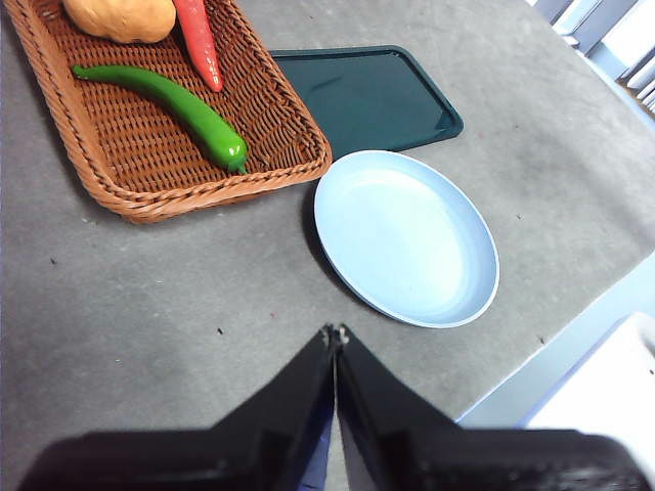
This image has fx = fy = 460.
Hooking the yellow-orange fruit at (121, 15) and towing it leftward across the picture would take it which way, toward the centre or away from the centre? -> away from the centre
In the camera's view, shifting the gripper which way, right or left, would narrow the sideways gap to the yellow-orange fruit at (121, 15)? -> left
